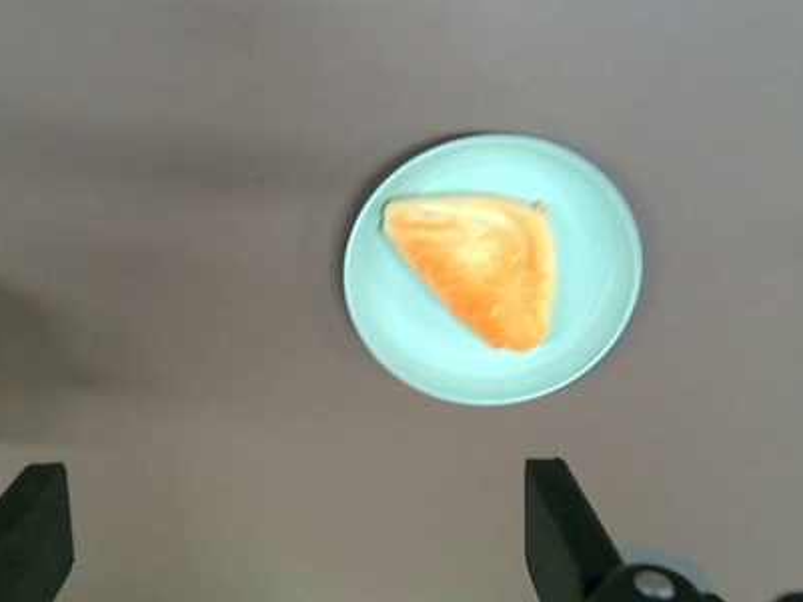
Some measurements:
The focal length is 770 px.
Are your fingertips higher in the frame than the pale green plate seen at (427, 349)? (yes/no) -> No.
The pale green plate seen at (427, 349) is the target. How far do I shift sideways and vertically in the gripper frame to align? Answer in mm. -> Right 61 millimetres / down 113 millimetres.
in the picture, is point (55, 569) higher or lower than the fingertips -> Lower.
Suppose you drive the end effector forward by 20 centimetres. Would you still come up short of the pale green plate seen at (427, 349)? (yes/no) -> Yes.
